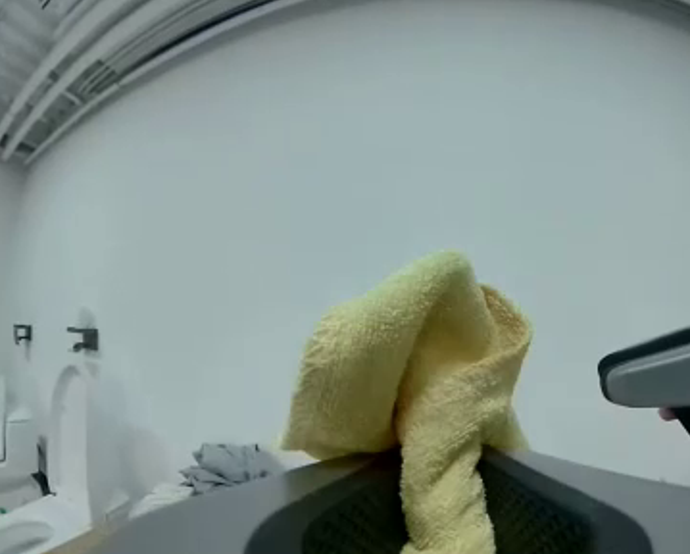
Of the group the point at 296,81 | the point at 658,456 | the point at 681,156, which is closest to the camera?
the point at 658,456

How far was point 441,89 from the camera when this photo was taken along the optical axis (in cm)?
87.1

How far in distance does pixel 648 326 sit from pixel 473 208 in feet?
2.08

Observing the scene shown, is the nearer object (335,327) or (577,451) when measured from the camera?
(335,327)

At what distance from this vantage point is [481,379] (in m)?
0.09

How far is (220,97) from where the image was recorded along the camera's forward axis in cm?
123.2

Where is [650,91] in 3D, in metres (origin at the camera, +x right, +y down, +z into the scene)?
(1.053, -0.767, 0.603)

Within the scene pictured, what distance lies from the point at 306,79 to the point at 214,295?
855mm

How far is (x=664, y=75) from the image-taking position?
584 mm

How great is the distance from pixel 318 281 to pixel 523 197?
652 mm

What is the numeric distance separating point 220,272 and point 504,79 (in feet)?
3.83

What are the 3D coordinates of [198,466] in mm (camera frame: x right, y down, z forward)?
(-452, 516, 750)

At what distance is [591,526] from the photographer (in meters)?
0.03

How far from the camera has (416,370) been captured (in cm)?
9.2

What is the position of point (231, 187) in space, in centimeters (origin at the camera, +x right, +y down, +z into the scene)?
(-41.8, -32.1, 108.2)

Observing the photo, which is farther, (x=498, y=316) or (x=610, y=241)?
(x=610, y=241)

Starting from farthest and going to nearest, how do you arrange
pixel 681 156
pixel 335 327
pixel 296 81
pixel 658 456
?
pixel 296 81, pixel 681 156, pixel 658 456, pixel 335 327

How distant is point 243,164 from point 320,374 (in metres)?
1.15

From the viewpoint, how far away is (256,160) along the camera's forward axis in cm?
106.2

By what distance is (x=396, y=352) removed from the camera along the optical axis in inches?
3.35

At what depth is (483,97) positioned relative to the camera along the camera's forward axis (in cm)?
81.6

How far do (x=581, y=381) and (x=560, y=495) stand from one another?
805mm

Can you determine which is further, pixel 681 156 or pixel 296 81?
pixel 296 81
